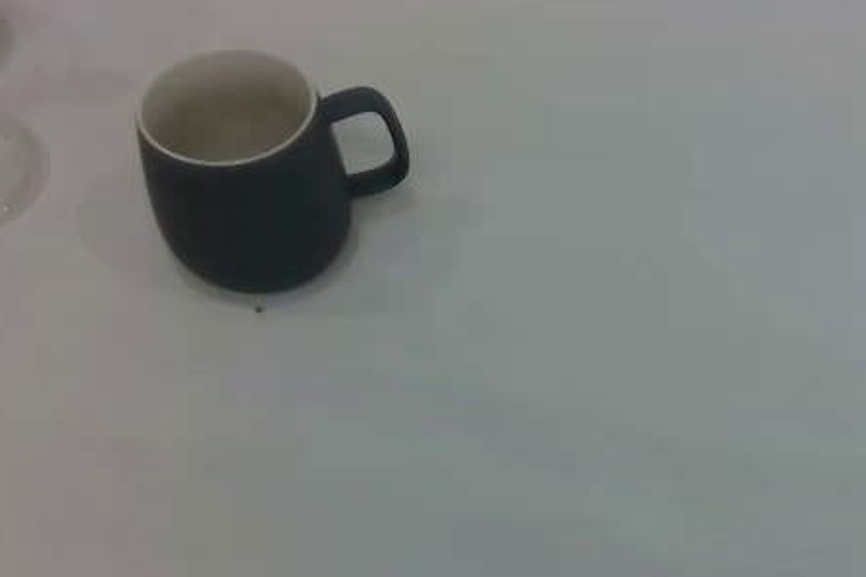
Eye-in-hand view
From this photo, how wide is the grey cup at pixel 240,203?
I'd estimate 10.7 centimeters.

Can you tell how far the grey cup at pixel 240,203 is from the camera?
It's about 53.6 centimeters away.

